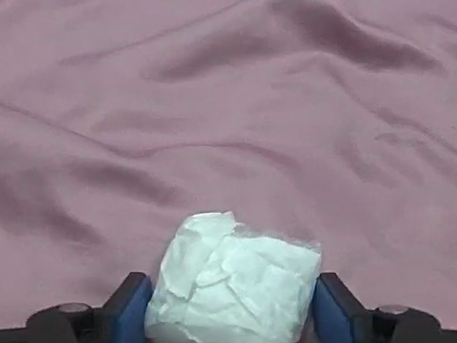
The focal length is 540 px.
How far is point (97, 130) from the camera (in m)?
0.18
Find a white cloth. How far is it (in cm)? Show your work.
Position in the image: (234, 292)
Opposite edges: (160, 270), (302, 326)
Size in the image = sqrt((302 - 160)**2 + (326 - 270)**2) = 153 px
True size ~ 3.9 cm
Depth = focal length * true size / size in the image = 540 * 3.9 / 153 = 13.8 cm
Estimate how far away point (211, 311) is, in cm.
12.9
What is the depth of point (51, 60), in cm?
19.2
